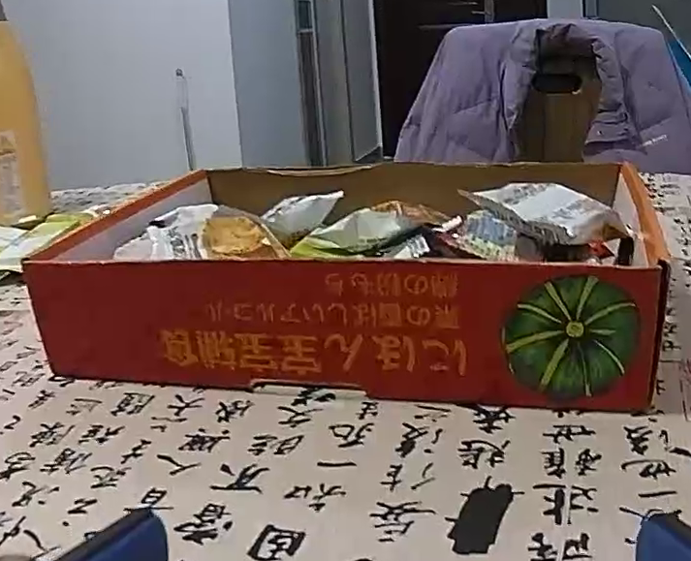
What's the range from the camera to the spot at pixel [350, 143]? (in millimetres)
Roughly 4443 millimetres
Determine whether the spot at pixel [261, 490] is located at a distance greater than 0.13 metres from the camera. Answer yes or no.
Yes
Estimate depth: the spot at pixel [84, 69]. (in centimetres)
Roughly 301.2 centimetres
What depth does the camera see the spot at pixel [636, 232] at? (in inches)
Roughly 14.4 inches
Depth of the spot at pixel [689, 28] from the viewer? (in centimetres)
Roughly 272.1 centimetres
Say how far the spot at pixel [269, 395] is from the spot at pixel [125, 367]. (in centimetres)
Roughly 8.3 centimetres
